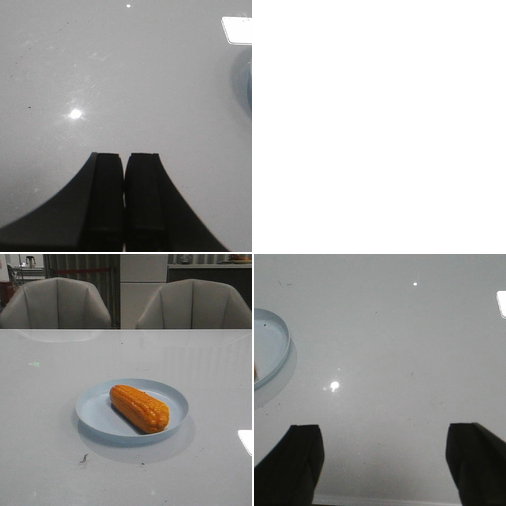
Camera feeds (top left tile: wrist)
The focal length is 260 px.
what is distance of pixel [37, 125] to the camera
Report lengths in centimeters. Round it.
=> 29 centimeters.
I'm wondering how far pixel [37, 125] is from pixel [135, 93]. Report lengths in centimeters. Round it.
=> 12 centimeters.
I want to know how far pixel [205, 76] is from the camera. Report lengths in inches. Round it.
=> 14 inches.
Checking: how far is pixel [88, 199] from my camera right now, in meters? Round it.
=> 0.08 meters.
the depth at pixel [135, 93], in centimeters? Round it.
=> 32 centimeters.
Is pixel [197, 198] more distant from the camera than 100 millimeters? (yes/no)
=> Yes.
